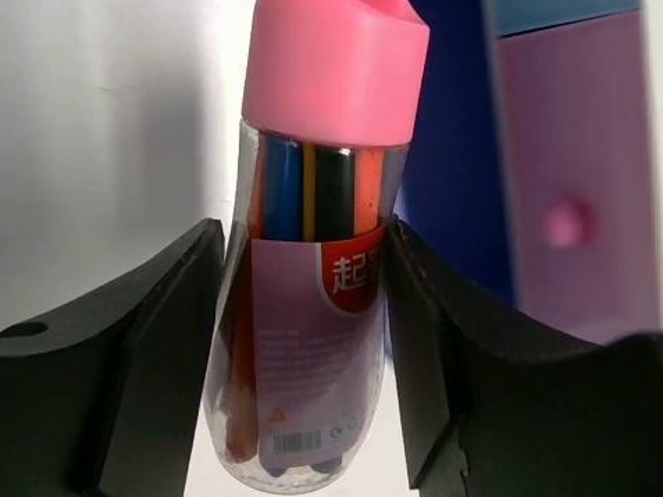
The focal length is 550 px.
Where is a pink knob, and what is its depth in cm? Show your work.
Pixel: (566, 225)
Endpoints: (567, 199), (567, 247)
Size in pixels = 247 - 199 = 48 px
Actual size ≈ 1.9 cm
Depth = focal length × actual size / size in pixels = 550 × 1.9 / 48 = 21.8 cm
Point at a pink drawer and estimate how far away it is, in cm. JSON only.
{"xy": [571, 79], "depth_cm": 19.7}
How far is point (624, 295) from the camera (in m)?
0.198
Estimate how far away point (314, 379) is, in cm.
12.8
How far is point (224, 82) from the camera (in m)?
0.281
